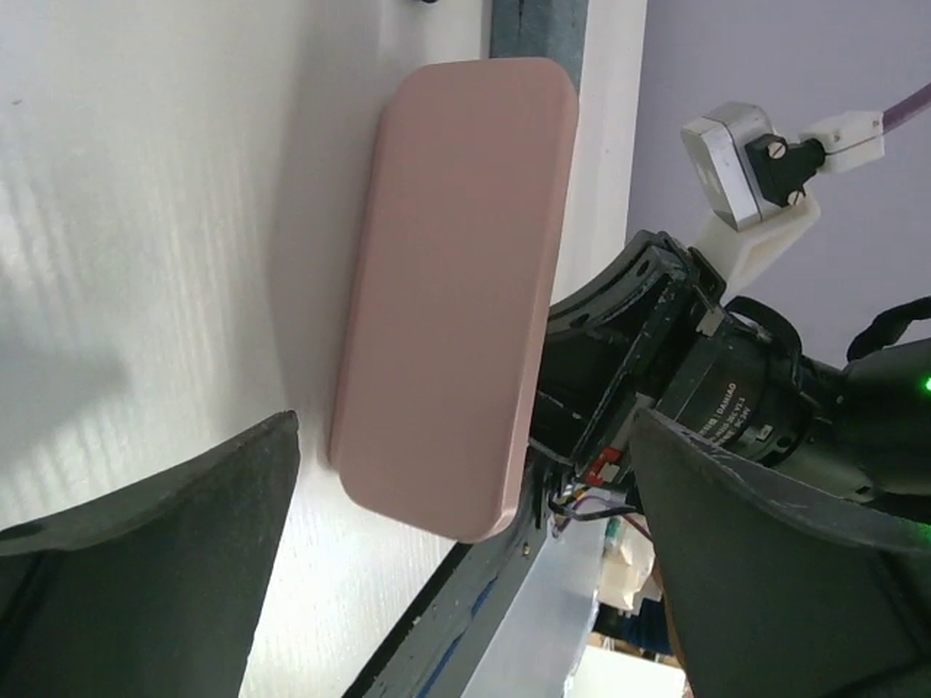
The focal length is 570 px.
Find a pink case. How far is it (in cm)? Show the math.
Pixel: (476, 137)
Endpoints: (416, 526), (488, 62)
Size in the image = √((488 − 416)² + (526 − 62)²) = 470 px
Physical size ≈ 16.6 cm
Depth = focal length × physical size ÷ size in the image = 570 × 16.6 ÷ 470 = 20.1 cm
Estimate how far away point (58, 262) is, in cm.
12.9
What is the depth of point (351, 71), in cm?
20.7
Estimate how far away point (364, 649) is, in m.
0.287
